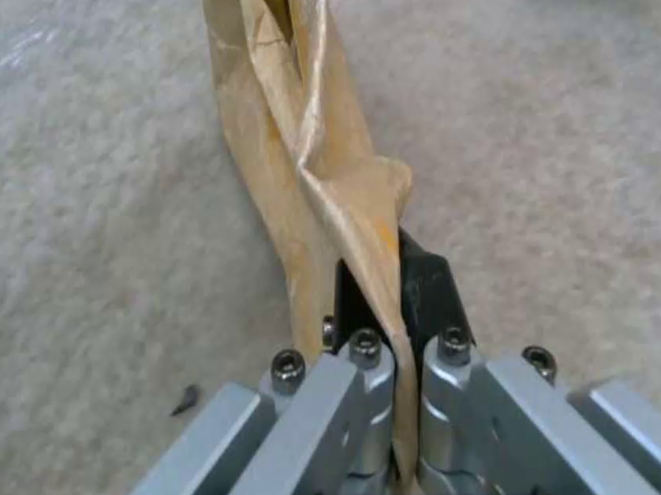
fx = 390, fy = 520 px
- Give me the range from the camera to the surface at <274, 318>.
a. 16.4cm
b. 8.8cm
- a.
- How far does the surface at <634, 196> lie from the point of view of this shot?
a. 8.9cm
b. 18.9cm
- b.
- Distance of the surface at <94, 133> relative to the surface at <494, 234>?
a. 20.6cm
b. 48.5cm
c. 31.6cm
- a.
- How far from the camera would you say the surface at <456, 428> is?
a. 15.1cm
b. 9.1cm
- b.
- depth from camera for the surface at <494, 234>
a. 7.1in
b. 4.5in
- a.
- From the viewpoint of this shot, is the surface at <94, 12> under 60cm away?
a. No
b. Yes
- b.
